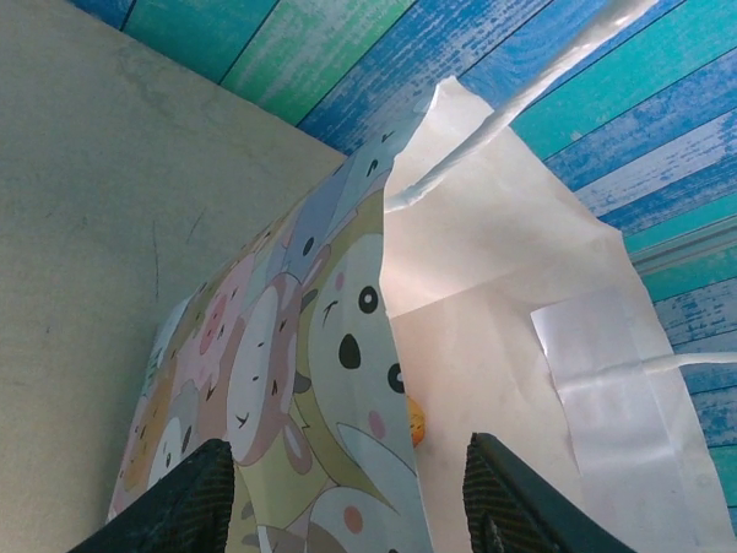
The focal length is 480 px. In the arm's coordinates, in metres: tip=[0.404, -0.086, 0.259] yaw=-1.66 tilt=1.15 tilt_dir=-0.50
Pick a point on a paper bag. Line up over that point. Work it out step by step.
Paper bag: at (275, 362)
Spot straight below the gripper: (349, 461)
Error right in the picture ≈ -0.004 m
Error up in the picture ≈ 0.028 m
Picture right, in the arm's axes = (cos(yaw), sin(yaw)) = (cos(-1.66), sin(-1.66)) = (-0.089, -0.996)
Picture up, in the arm's axes = (-sin(yaw), cos(yaw)) = (0.996, -0.089)
Move = error right × picture right + error up × picture up = -0.004 × (-0.089, -0.996) + 0.028 × (0.996, -0.089) = (0.028, 0.001) m
New position = tip + move = (0.404, -0.086) + (0.028, 0.001) = (0.432, -0.085) m
Distance to move = √(0.028² + 0.001²) = 0.028 m
Lined up before moving (within 0.02 m)? 0.028 ≥ 0.02, so no
